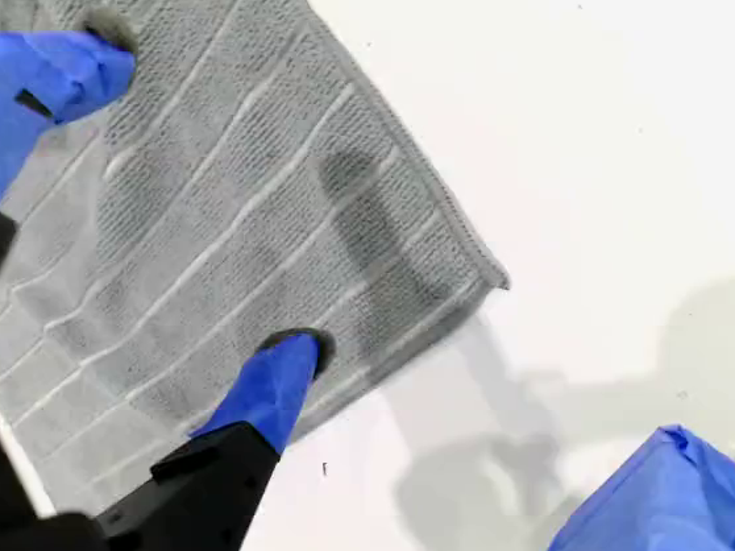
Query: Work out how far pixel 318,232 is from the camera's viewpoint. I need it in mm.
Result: 211 mm
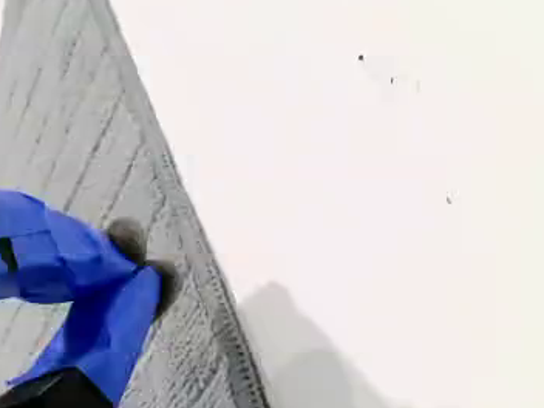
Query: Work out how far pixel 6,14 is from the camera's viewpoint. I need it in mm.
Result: 352 mm
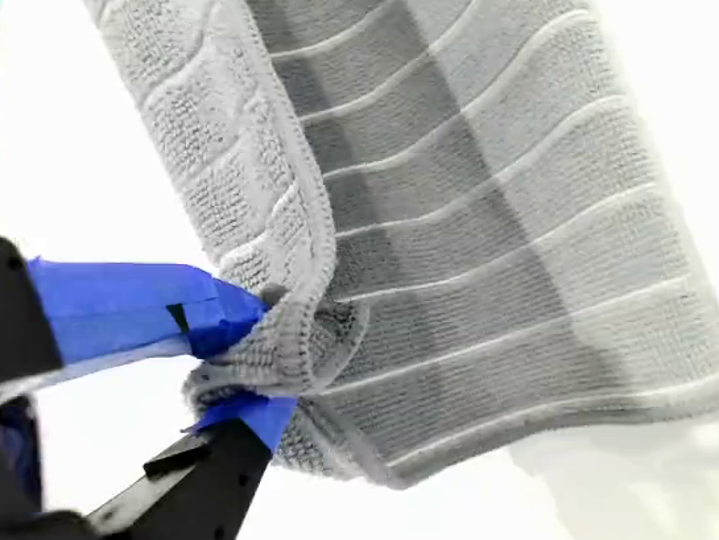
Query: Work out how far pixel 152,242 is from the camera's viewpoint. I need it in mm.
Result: 450 mm
